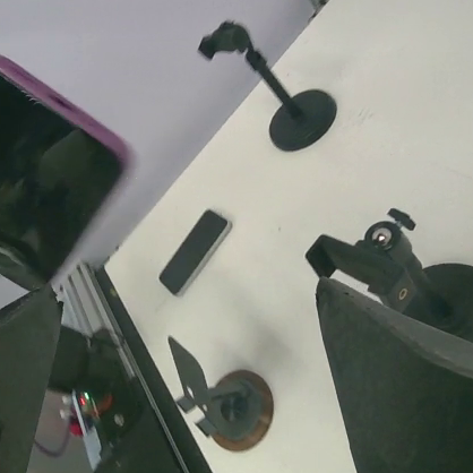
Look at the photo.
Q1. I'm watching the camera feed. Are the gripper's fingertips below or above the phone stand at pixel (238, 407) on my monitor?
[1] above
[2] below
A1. [1] above

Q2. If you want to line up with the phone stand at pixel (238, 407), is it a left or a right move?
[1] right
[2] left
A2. [1] right

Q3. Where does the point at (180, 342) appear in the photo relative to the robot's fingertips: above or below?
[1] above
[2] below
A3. [2] below

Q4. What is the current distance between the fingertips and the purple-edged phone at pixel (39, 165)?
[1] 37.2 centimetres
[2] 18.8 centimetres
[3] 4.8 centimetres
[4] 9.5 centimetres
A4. [4] 9.5 centimetres

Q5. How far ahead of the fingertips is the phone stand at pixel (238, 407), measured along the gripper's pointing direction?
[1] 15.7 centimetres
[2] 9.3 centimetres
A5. [2] 9.3 centimetres

